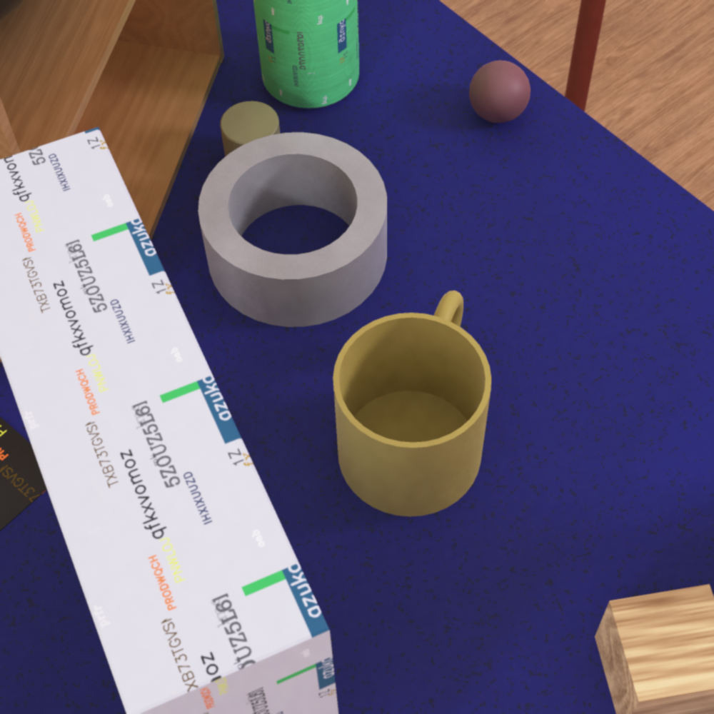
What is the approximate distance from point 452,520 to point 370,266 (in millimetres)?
158

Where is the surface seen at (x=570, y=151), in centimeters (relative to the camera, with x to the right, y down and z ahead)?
(13.9, -13.4, 81.0)

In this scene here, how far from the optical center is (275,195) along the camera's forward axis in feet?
2.553

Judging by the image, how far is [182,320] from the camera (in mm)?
398

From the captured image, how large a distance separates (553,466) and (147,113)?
0.361 m

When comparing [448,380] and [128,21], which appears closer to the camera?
[448,380]

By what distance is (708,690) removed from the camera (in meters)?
0.570

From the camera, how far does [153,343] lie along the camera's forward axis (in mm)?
394

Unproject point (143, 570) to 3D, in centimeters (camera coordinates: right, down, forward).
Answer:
(-6.0, 6.1, 35.2)

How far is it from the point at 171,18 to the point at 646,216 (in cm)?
34.1

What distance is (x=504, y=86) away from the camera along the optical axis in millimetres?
792

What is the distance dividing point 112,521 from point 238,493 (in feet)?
0.122

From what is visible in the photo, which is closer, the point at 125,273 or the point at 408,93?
the point at 125,273

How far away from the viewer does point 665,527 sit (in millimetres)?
666

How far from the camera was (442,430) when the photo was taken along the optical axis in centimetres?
69.6

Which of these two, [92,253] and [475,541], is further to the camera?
[475,541]

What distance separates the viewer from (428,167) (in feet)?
2.641
